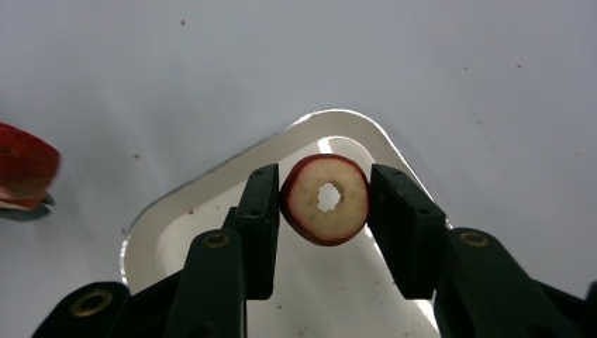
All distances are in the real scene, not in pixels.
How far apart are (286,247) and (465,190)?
97mm

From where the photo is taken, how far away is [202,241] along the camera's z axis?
6.8 centimetres

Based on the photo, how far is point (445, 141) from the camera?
6.50 inches

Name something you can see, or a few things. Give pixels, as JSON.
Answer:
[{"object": "holed fruit slice", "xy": [324, 199]}]

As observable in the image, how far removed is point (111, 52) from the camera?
0.217 metres

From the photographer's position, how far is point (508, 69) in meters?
0.171

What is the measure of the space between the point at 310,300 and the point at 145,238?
9.4cm

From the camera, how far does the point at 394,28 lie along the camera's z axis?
189mm

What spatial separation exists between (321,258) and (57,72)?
22.8 cm

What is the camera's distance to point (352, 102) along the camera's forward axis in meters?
0.180

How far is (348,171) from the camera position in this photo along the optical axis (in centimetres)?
8.3

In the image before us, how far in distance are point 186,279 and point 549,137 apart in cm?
18.6

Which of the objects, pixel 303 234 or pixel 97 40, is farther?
pixel 97 40

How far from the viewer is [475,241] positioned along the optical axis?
0.218 feet

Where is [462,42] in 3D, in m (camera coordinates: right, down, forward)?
(0.097, -0.074, 0.180)

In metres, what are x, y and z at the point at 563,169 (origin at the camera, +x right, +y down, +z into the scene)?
(0.134, 0.001, 0.153)

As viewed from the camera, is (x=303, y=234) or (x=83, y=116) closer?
(x=303, y=234)

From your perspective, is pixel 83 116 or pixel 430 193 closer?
pixel 430 193
